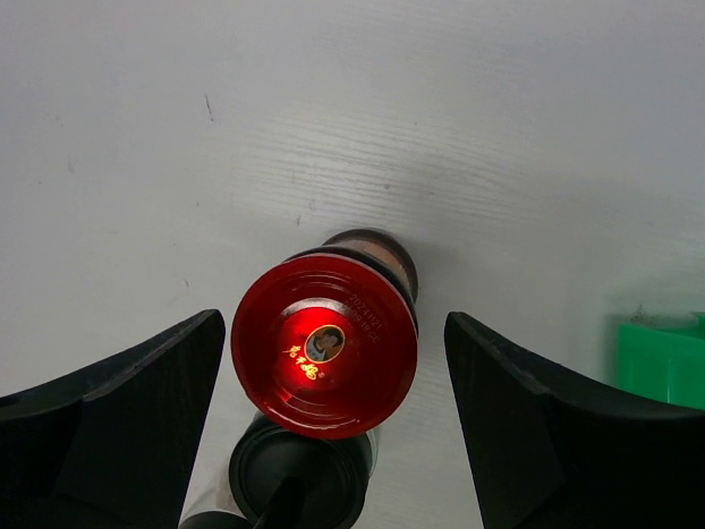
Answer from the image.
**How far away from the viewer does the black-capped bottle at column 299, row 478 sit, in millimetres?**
184

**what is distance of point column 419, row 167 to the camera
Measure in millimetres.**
267

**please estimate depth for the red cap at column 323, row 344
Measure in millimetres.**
148

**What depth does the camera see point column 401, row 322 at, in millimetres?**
144

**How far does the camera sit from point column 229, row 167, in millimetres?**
283

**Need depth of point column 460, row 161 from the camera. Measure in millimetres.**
264

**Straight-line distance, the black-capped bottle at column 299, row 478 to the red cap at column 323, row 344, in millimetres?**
74

